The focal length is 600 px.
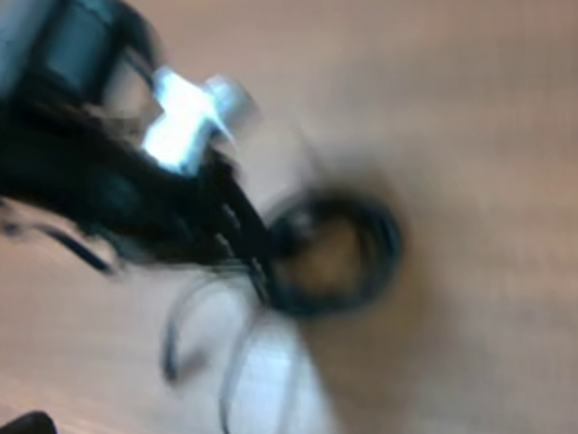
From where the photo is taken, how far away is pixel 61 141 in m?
0.330

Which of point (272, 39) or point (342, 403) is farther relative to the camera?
point (272, 39)

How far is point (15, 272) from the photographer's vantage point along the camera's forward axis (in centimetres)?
66.4

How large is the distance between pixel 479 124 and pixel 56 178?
0.277 metres

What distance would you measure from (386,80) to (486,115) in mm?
101

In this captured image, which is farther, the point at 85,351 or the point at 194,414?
the point at 85,351

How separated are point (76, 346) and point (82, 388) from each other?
0.044m

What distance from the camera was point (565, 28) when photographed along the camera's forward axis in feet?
1.354

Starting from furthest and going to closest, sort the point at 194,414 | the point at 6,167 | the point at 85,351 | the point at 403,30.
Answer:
the point at 85,351, the point at 403,30, the point at 194,414, the point at 6,167

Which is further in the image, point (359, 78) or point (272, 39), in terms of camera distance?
point (272, 39)

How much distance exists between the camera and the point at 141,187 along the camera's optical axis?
350 millimetres

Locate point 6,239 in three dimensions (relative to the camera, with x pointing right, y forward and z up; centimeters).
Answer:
(-31.2, 70.5, -2.5)

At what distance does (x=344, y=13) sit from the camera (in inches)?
21.98

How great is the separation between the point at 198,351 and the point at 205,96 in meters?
0.194

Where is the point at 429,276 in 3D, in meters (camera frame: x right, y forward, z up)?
(0.093, 0.388, -0.039)

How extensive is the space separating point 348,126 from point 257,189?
9.4cm

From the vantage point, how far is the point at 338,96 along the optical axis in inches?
20.17

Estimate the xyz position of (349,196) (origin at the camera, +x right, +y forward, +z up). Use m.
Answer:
(0.047, 0.449, 0.015)

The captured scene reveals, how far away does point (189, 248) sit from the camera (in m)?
0.380

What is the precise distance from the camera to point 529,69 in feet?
1.364

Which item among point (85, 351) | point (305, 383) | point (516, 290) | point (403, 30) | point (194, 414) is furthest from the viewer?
point (85, 351)

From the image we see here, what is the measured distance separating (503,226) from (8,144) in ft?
0.935

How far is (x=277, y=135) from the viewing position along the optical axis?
0.533 meters
